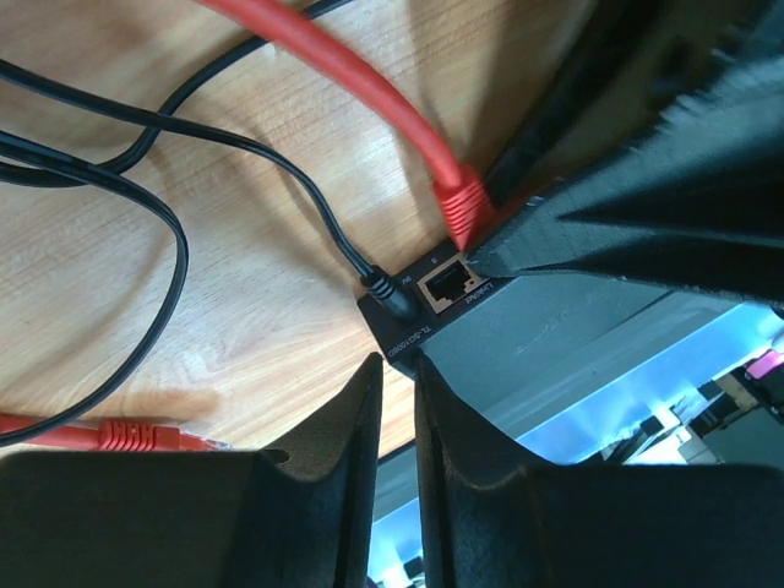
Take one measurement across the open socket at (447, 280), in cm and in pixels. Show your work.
True size ≈ 1.2 cm
Edge pixels: (438, 266), (460, 297)
Apparent size = √((460 - 438)² + (297 - 266)²) = 38 px
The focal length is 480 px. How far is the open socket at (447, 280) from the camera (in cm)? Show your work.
Depth = focal length · true size / apparent size = 480 · 1.2 / 38 = 15.2 cm
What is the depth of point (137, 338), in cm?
12.2
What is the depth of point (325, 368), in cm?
17.8
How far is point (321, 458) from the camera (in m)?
0.073
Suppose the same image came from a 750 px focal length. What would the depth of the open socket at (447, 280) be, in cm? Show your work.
Depth = focal length · true size / apparent size = 750 · 1.2 / 38 = 23.7 cm
